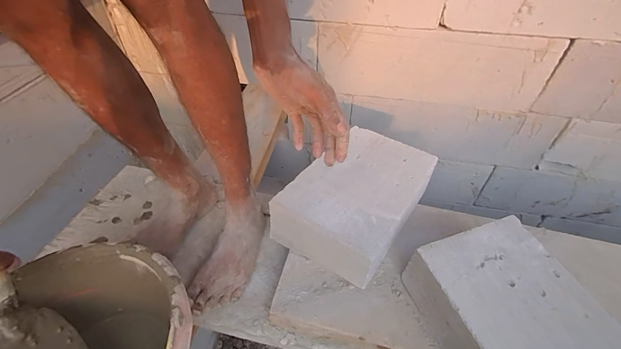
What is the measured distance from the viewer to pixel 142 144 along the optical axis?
49.8 centimetres

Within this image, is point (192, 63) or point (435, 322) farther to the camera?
point (435, 322)

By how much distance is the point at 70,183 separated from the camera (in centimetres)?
78.0

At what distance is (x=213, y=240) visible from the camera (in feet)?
2.10

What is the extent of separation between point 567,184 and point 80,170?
1.50 meters

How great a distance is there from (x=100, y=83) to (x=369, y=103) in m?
0.70

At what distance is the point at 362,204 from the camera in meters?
0.53

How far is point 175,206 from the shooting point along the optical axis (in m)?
0.60

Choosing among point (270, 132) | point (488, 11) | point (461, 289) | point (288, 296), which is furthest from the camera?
point (270, 132)

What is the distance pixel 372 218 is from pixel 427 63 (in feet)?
1.76

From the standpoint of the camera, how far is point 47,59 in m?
0.36

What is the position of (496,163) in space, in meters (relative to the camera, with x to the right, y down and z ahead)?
(0.619, -0.037, 1.014)

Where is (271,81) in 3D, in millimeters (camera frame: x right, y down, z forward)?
(-47, -111, 364)

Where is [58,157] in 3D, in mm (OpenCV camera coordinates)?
(-624, -41, 755)

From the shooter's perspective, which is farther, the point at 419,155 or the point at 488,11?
the point at 488,11

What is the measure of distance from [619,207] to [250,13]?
1406mm

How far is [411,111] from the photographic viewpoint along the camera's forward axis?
0.94 metres

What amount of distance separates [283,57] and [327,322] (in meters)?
0.40

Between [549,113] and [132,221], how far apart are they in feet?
3.65

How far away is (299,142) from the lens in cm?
43.4

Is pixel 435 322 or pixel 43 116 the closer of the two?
pixel 435 322

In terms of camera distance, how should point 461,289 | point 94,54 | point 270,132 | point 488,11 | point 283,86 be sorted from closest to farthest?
point 283,86 < point 94,54 < point 461,289 < point 488,11 < point 270,132

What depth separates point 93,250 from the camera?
440mm
